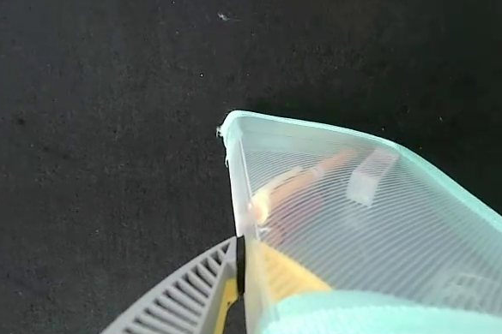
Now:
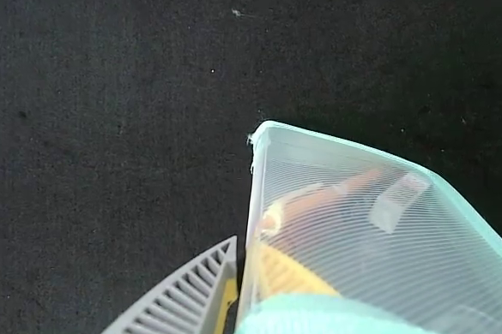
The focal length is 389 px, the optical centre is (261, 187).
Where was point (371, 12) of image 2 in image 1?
[352, 14]
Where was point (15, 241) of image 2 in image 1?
[22, 241]
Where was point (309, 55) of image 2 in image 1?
[294, 57]
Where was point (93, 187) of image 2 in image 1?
[92, 189]
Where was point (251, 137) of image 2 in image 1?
moved
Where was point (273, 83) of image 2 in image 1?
[260, 86]
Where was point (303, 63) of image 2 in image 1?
[288, 66]
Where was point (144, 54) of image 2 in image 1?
[135, 60]
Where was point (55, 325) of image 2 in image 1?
[65, 316]
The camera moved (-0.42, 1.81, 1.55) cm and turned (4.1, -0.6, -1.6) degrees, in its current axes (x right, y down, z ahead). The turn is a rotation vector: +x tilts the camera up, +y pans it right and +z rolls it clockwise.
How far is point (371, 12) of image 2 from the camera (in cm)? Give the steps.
Same point in image 1: (352, 14)
Lens distortion: small
With the camera's turn undone = (352, 14) rotated by (-4.1, 0.6, 1.6) degrees = (358, 49)
Disparity in y = 49 - 12 = 37 px
Pixels from centre = 49 - 187 = -138 px
Depth = (focal length · move down - pixels from centre · move ahead) / disparity = (389 · 1.81 - (-138) · 1.55) / 37 = (704.09 - (-213.9)) / 37 = 917.99 / 37 = 24.8 cm
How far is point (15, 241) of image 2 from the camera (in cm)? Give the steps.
Same point in image 1: (22, 241)
Lens distortion: small
With the camera's turn undone = (22, 241) rotated by (-4.1, 0.6, 1.6) degrees = (23, 263)
Disparity in y = 263 - 241 = 22 px
Pixels from centre = 263 - 187 = 76 px
Depth = (focal length · move down - pixels from centre · move ahead) / disparity = (389 · 1.81 - 76 · 1.55) / 22 = (704.09 - 117.8) / 22 = 586.29 / 22 = 26.6 cm
